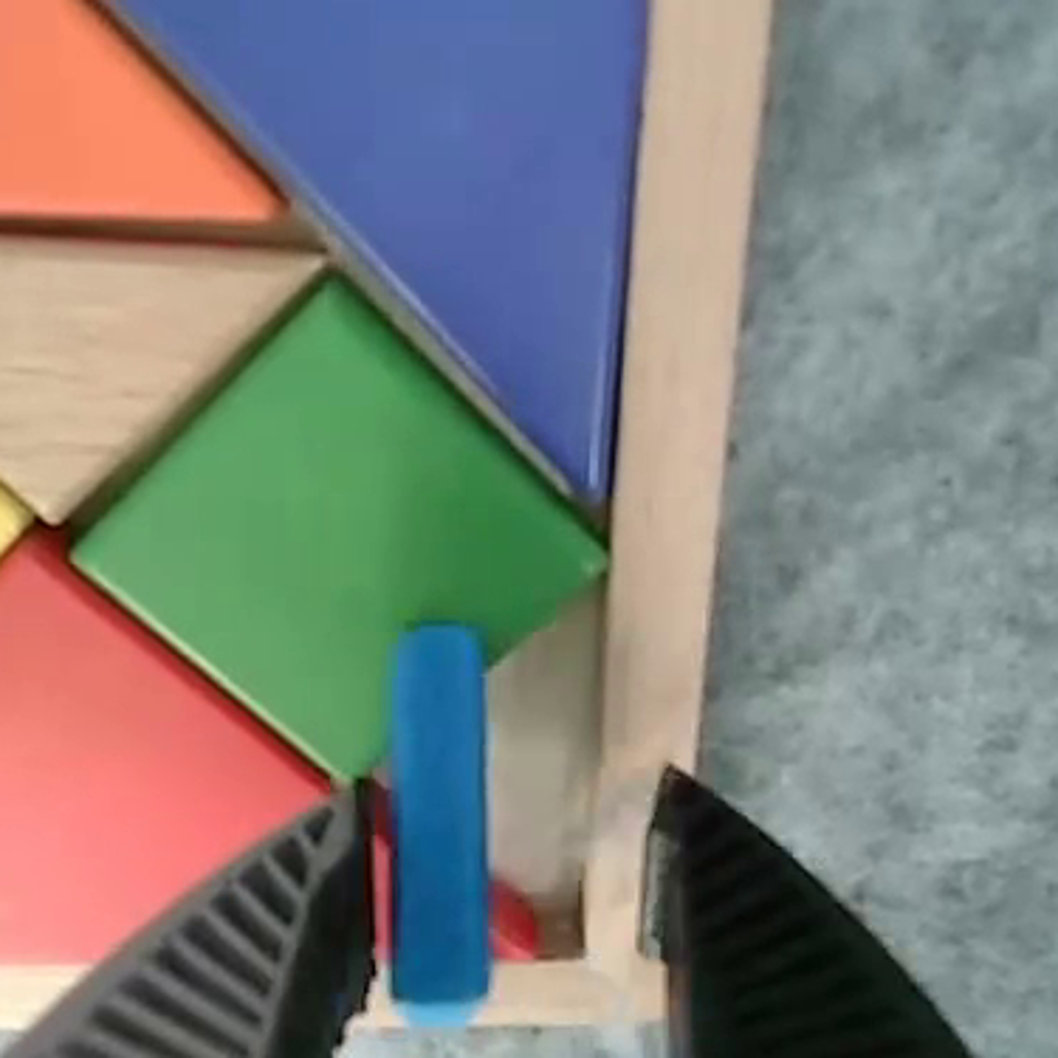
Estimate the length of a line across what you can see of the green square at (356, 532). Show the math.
Actual size ≈ 3.5 cm
Opposite edges: (213, 676), (472, 417)
Size in pixels = √((472 − 213)² + (676 − 417)²) = 366 px
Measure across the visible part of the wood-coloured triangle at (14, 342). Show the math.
Actual size ≈ 2.1 cm
Opposite edges: (6, 486), (21, 236)
Size in pixels = √((21 − 6)² + (486 − 236)²) = 250 px
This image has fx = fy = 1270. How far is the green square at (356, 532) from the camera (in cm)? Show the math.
Depth = focal length × actual size ÷ size in pixels = 1270 × 3.5 ÷ 366 = 12.1 cm
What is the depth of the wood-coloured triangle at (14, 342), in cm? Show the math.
Depth = focal length × actual size ÷ size in pixels = 1270 × 2.1 ÷ 250 = 10.7 cm
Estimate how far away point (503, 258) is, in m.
0.11
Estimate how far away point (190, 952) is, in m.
0.10
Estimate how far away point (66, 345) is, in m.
0.11
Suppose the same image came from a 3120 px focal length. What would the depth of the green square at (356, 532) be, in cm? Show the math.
Depth = focal length × actual size ÷ size in pixels = 3120 × 3.5 ÷ 366 = 29.8 cm
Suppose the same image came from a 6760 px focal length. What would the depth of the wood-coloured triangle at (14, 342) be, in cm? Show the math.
Depth = focal length × actual size ÷ size in pixels = 6760 × 2.1 ÷ 250 = 56.8 cm
